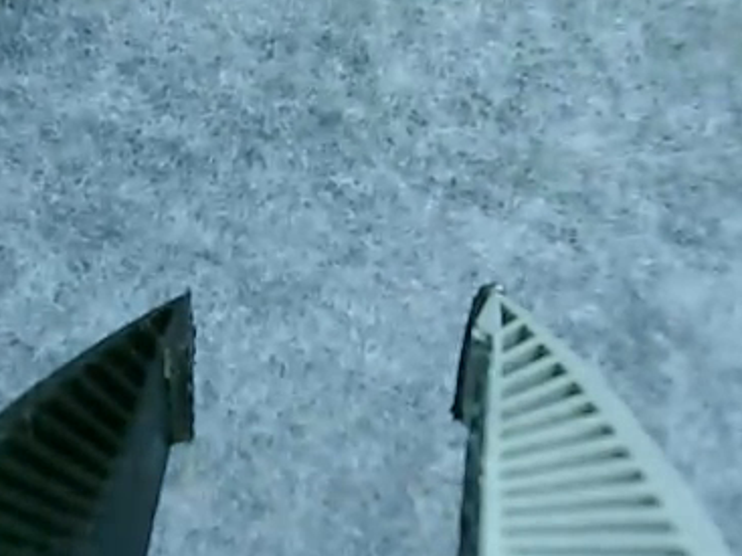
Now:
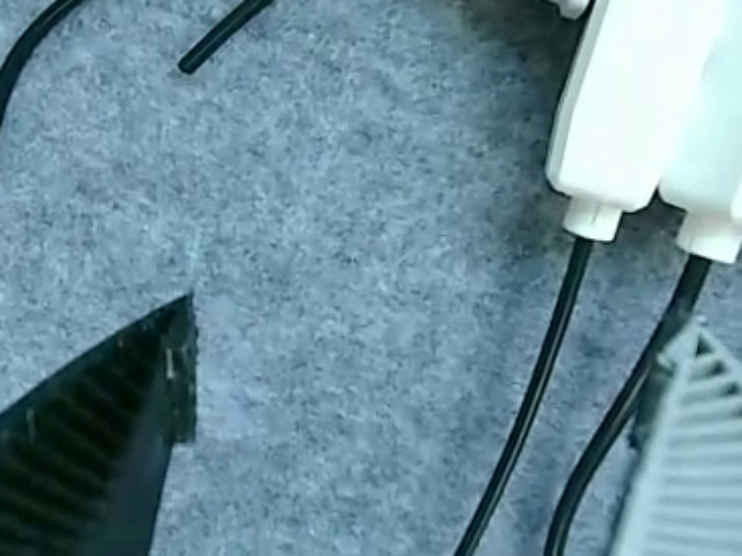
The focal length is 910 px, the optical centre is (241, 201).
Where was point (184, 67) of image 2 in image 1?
out of view
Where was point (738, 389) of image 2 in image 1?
on the gripper
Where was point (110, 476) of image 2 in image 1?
on the gripper
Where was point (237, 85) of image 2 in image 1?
out of view
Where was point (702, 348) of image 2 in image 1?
on the gripper
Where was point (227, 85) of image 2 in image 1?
out of view
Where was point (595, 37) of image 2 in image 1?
out of view
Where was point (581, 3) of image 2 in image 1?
out of view
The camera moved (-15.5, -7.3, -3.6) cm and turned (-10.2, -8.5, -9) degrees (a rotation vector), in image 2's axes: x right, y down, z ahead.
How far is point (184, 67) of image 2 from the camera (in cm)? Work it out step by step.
In image 1: out of view, so can't triangulate
Depth ≈ 20.8 cm
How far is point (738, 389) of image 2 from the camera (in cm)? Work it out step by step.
In image 1: it moves with the camera, so can't triangulate
Depth ≈ 10.9 cm
